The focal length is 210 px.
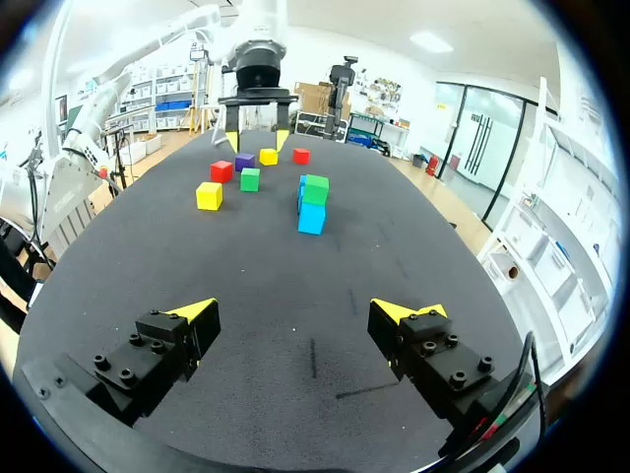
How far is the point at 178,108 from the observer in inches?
131.74

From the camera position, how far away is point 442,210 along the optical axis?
2408 mm

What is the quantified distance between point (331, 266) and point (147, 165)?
3.012m

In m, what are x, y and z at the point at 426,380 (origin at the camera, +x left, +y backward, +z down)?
(-0.040, -0.044, 0.048)

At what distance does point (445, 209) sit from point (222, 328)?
125.38 inches

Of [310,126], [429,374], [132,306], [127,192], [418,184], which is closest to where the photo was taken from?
[429,374]

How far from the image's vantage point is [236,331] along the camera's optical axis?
15.0 cm

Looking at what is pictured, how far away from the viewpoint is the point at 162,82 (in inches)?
114.51

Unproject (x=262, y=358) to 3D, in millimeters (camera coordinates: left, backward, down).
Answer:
(30, -136, 99)

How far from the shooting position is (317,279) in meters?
0.212

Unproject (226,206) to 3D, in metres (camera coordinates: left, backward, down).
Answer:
(0.108, -0.290, -0.033)

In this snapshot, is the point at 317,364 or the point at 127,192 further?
the point at 127,192

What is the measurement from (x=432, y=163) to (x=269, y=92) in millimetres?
4781

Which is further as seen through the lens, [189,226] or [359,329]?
[189,226]

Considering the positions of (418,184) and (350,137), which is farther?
(350,137)

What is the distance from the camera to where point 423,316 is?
6.6 centimetres

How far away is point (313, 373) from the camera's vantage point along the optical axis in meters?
0.132

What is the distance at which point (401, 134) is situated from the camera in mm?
4202

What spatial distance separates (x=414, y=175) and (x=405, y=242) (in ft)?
12.664

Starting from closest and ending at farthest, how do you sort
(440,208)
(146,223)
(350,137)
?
(146,223), (440,208), (350,137)

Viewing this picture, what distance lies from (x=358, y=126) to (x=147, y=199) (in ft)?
14.658

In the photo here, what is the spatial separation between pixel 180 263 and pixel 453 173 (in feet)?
15.963

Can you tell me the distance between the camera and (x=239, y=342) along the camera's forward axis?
143 millimetres
